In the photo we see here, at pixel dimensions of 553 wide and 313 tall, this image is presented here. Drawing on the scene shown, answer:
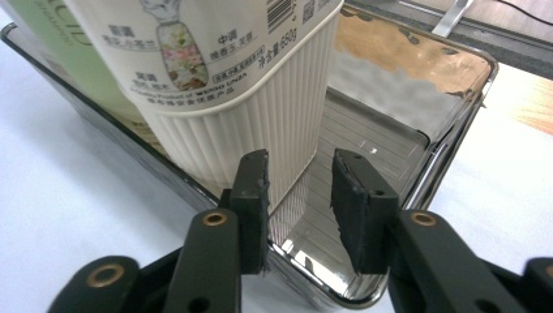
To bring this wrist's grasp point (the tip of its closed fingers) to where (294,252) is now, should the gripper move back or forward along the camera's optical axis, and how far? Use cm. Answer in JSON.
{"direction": "forward", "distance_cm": 6.3}

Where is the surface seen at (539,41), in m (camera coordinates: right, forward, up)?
(1.114, 1.195, 0.487)

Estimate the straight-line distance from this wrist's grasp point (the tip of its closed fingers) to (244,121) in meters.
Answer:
0.031

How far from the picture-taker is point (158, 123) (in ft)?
0.297

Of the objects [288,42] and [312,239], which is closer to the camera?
[288,42]

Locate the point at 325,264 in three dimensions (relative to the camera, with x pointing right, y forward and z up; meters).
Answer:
(0.030, 0.172, -0.066)

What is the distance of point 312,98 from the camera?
142 mm

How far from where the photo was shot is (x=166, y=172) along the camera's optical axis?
140 mm

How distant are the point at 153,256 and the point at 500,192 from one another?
0.768 feet

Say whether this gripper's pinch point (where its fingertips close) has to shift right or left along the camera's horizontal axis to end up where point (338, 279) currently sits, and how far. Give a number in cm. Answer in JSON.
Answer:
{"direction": "right", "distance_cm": 2.8}

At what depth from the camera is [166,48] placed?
0.212ft

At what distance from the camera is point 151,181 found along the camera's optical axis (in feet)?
0.673

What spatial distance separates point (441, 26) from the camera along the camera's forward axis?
1225 millimetres

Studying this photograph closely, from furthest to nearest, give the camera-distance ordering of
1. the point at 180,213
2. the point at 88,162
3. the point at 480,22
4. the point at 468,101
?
the point at 480,22 > the point at 88,162 > the point at 180,213 > the point at 468,101

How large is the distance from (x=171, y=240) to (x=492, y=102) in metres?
0.295

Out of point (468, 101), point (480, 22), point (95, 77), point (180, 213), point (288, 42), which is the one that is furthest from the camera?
point (480, 22)

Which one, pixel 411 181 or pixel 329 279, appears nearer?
pixel 329 279

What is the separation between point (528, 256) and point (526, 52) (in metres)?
1.409

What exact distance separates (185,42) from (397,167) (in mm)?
180

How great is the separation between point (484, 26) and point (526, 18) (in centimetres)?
20.1

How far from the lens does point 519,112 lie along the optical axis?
0.251 m

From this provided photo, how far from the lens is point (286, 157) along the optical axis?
0.486ft

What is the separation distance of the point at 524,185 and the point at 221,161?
0.709 feet

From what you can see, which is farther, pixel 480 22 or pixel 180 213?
pixel 480 22

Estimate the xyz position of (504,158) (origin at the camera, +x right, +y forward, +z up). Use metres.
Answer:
(0.167, 0.205, -0.002)

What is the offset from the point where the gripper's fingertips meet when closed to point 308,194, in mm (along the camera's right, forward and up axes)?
(13, 83, -20)

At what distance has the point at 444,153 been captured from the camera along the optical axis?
0.129 meters
